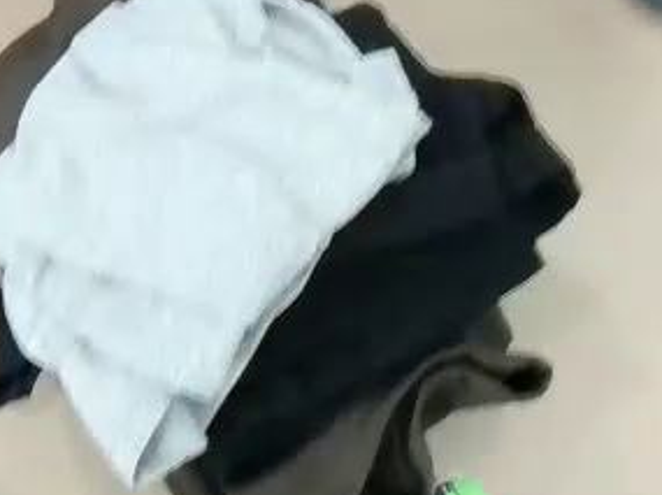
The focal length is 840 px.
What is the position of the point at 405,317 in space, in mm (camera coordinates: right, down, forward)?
(31, 29, 345)

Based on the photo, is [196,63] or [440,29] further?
[440,29]

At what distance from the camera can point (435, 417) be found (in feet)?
1.338

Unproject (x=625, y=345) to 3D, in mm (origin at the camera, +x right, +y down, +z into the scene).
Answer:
(168, 54, 454)

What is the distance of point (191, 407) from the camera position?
0.335m

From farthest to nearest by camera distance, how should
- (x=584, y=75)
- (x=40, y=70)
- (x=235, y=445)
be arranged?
(x=584, y=75)
(x=40, y=70)
(x=235, y=445)

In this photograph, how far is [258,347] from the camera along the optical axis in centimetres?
34.6

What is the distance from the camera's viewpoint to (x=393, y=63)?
0.343 m

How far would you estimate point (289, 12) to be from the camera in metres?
0.389

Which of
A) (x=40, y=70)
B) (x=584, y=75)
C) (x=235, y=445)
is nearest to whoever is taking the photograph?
(x=235, y=445)

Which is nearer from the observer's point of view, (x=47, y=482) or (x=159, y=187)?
(x=159, y=187)

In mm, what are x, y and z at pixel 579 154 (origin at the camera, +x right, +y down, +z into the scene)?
(147, -53, 476)

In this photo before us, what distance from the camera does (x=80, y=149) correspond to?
14.28 inches

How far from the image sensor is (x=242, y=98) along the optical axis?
340 mm

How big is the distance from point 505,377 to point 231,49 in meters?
0.198

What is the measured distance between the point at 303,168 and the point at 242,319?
6.4cm

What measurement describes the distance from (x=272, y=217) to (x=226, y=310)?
4.0 centimetres

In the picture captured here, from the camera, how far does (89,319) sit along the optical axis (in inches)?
13.66

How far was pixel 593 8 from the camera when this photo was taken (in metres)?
0.496

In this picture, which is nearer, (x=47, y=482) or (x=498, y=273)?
(x=498, y=273)

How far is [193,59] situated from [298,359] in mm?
135

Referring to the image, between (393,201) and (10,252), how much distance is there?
179mm

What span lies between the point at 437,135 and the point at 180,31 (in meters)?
0.123
